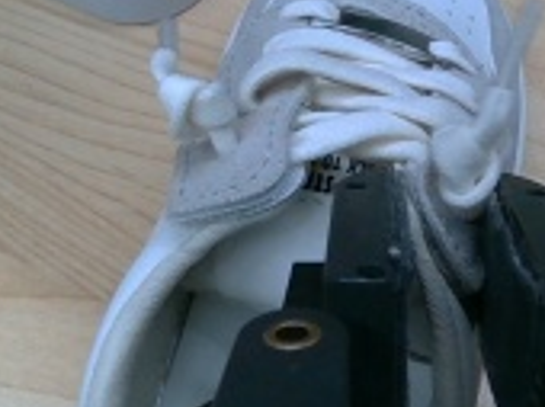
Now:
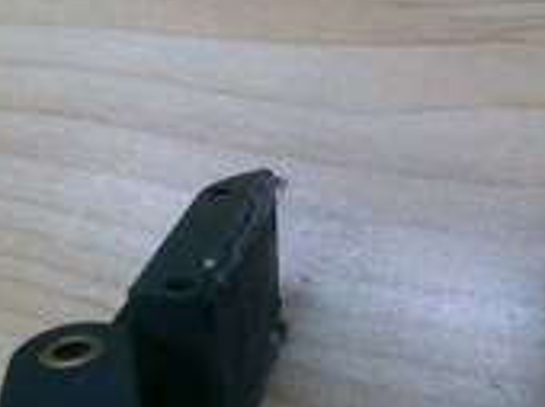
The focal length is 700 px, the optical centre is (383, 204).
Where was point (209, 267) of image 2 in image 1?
on the gripper
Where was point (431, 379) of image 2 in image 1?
out of view
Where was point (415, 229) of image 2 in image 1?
out of view
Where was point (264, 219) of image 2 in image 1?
on the gripper
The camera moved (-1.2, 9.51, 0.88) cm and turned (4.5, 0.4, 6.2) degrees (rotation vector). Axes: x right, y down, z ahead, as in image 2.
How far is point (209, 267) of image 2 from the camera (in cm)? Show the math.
In image 1: it moves with the camera, so can't triangulate
Depth by eye ≈ 7.1 cm
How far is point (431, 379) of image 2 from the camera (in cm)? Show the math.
In image 1: out of view, so can't triangulate
Depth by eye ≈ 10.3 cm
